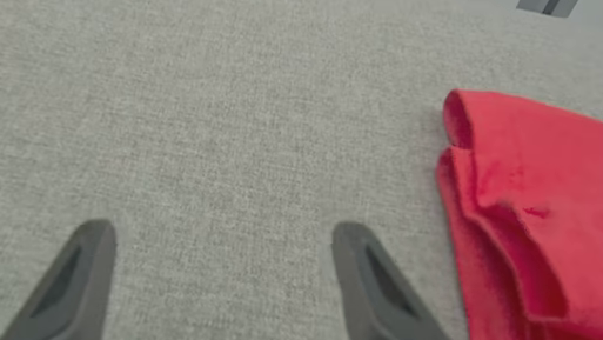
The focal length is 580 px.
Between pixel (x=276, y=95) and pixel (x=47, y=212), what's the distance? I need it in mm. A rough figure will do. Tell me briefly. 95 millimetres or so.
In this image, which is closer: pixel (x=376, y=305) or pixel (x=276, y=95)? Tell me briefly. Pixel (x=376, y=305) is closer to the camera.
If I'm looking through this camera, how far away is pixel (x=509, y=319)? I need it in mm. A rough figure will do. Tell me briefly. Maybe 153 millimetres.
Work out how far pixel (x=355, y=145) is from pixel (x=600, y=44). I need it in mm. A rough figure will do. Tell me briefly. About 182 millimetres, straight-line.
If you measured straight from pixel (x=509, y=319) to pixel (x=376, y=305) with a ruler, what would you get? I need it in mm. A rough figure will do. Tell me briefly. Roughly 84 millimetres in a straight line.
Okay, pixel (x=600, y=44) versus pixel (x=355, y=145): which one's closer to the camera? Tell me briefly. Pixel (x=355, y=145), by the look of it.
I'd like the distance from the camera to pixel (x=47, y=212). I need it in mm. A rough figure will do. Tell me briefly. I'd say 152 millimetres.
Find the distance between pixel (x=450, y=77) and the camera. I need it in mm. A rough figure will do. Tell me briefly. The depth is 250 millimetres.
